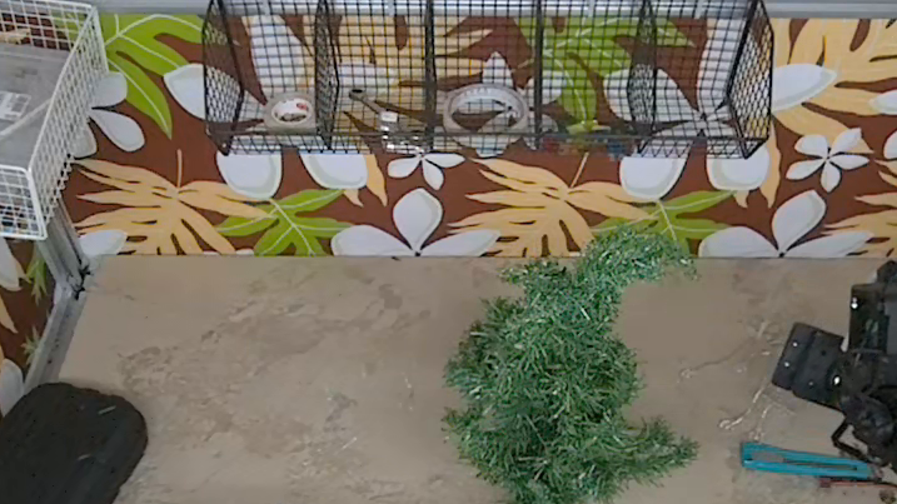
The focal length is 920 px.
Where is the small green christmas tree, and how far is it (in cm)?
(547, 380), 70.1 cm
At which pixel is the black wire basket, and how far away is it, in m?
(329, 54), 0.984 m
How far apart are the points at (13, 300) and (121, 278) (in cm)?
15.1
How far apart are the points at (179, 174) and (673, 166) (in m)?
0.624
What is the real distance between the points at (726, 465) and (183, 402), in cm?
63.8
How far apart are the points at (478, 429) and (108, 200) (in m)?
0.676
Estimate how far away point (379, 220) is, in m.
1.223
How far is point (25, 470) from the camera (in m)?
0.962
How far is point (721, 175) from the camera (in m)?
1.168
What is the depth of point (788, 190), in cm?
119.4
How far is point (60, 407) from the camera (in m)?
1.010
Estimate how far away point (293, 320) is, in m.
1.180
